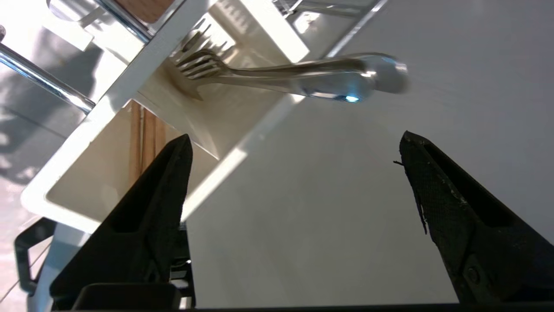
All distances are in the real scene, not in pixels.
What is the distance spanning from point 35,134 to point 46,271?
30.2cm

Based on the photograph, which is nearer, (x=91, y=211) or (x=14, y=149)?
(x=91, y=211)

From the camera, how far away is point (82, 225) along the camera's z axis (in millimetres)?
160

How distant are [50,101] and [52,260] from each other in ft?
1.105

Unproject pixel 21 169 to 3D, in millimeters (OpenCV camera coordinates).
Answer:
(-589, 21, 648)

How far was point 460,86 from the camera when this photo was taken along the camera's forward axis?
0.171 meters

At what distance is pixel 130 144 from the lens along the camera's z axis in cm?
20.7

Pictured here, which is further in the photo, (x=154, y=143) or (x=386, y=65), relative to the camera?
(x=154, y=143)

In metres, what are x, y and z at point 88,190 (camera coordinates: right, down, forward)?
(-0.113, 0.018, 0.168)

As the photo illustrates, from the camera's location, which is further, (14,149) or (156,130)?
(14,149)

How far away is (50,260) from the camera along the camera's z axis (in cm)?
52.3

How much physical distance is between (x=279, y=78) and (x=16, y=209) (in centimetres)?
84.0

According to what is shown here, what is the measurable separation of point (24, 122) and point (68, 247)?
308mm

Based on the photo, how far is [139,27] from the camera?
129mm

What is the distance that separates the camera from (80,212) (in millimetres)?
156

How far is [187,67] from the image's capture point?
241mm

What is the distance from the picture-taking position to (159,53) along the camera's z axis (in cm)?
13.3
